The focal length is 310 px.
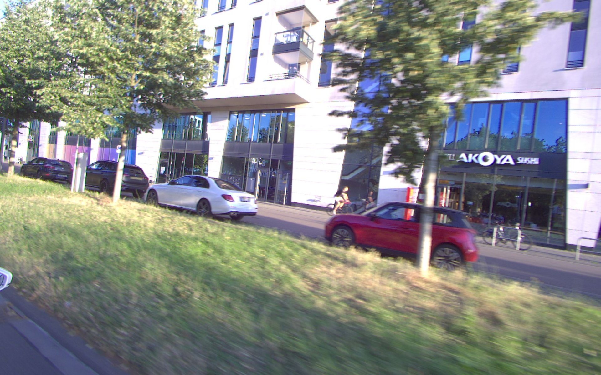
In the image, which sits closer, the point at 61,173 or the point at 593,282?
the point at 593,282

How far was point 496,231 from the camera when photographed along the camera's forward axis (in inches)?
514

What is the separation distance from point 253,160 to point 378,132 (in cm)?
1999

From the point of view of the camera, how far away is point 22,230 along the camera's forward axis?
18.3 ft

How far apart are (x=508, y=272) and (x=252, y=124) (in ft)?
67.2

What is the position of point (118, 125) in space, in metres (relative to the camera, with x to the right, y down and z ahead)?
(-6.01, -2.22, 10.12)

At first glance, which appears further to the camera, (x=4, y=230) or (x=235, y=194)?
(x=235, y=194)

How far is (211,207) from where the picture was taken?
34.1 ft

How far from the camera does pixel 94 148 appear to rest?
37356 mm

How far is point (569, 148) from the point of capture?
568 inches

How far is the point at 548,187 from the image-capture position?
15261 millimetres

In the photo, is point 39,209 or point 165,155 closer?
point 39,209

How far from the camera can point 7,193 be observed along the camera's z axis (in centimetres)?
1041

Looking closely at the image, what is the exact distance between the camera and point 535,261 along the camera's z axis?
34.6 feet

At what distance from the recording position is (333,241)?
320 inches

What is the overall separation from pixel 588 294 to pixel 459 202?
10598 millimetres

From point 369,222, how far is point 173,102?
7.72m

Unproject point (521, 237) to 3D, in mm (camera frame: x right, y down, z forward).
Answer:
(8965, 1638, 12635)

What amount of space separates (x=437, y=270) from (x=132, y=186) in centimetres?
1386

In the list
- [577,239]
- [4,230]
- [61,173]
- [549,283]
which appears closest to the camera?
[4,230]

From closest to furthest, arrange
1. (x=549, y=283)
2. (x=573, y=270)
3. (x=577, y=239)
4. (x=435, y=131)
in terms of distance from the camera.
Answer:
(x=435, y=131)
(x=549, y=283)
(x=573, y=270)
(x=577, y=239)

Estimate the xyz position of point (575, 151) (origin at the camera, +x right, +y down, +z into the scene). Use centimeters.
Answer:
(1269, -200, 1433)

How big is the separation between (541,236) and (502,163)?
386 centimetres
